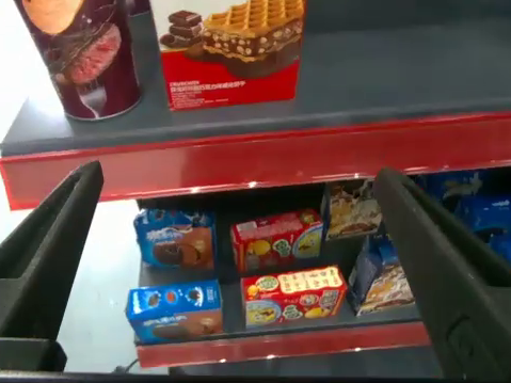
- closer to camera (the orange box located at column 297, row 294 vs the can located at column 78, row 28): The can
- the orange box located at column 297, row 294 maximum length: 14.8cm
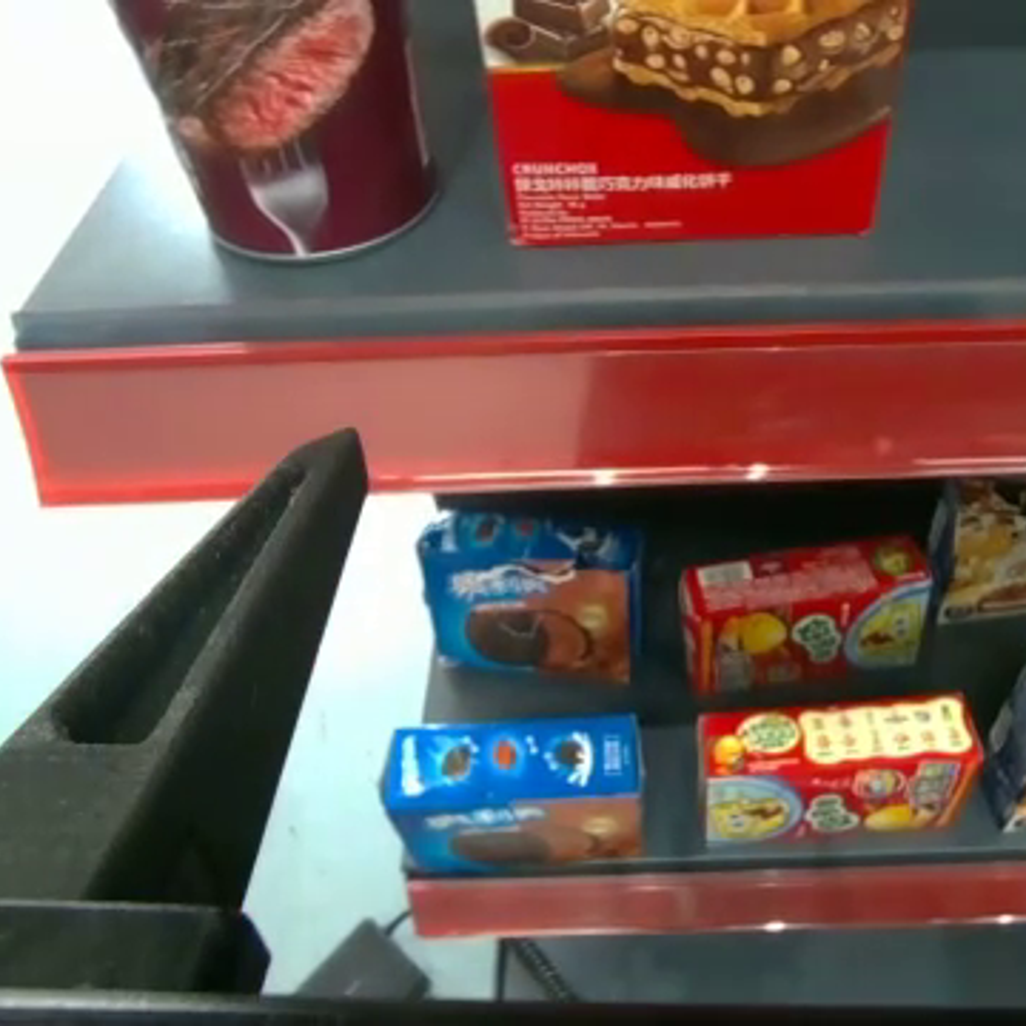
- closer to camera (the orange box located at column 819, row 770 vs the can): The can
